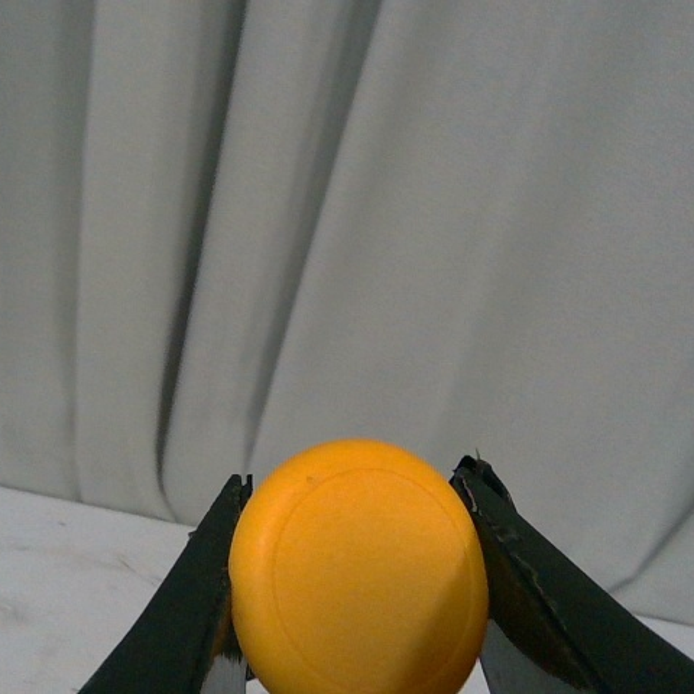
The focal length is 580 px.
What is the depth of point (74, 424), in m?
0.471
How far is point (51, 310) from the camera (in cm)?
42.5
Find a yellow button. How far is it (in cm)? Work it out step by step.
Location: (357, 567)
Opposite edges: (229, 566), (483, 566)
Size in pixels = 483 − 229 = 254 px
Physical size ≈ 3.5 cm
Depth = focal length × physical size / size in pixels = 580 × 3.5 / 254 = 8.0 cm
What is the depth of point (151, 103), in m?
0.337
